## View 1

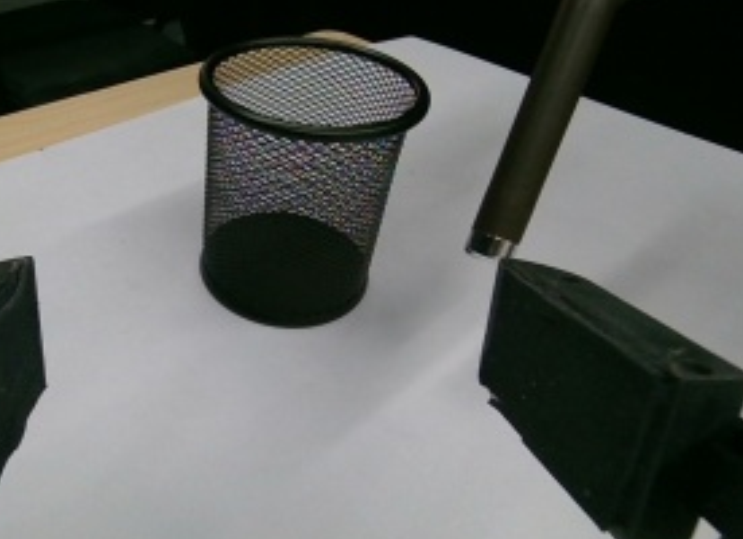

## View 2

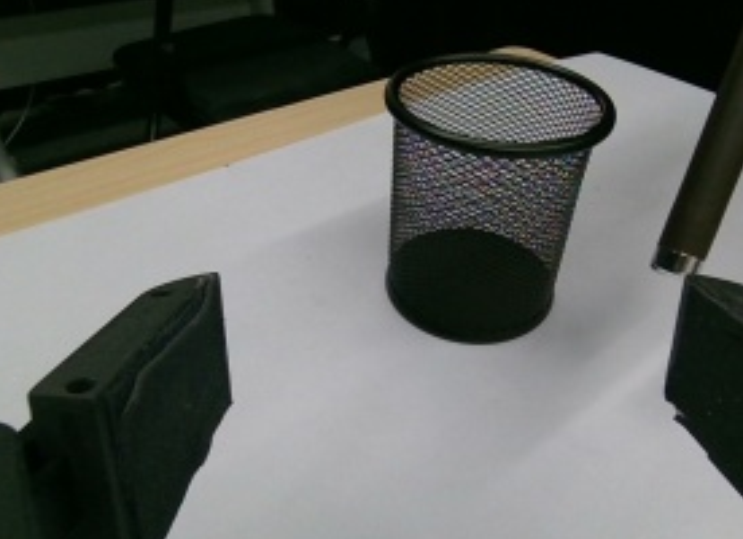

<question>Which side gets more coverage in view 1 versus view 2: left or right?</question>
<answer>Right.</answer>
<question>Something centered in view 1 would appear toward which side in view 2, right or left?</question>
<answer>Right.</answer>
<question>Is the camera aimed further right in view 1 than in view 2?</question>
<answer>Yes.</answer>
